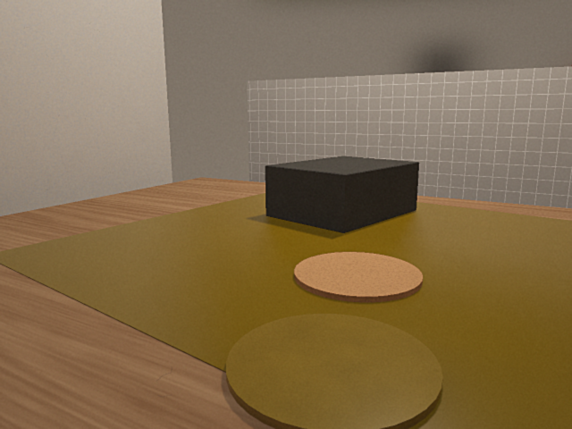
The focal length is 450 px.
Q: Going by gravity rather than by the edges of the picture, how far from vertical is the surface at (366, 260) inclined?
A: roughly 90 degrees
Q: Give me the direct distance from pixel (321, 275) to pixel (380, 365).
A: roughly 0.114 m
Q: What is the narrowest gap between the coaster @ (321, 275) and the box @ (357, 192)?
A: roughly 0.070 m
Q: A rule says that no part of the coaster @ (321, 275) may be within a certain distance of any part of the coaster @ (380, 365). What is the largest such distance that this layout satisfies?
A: roughly 0.027 m
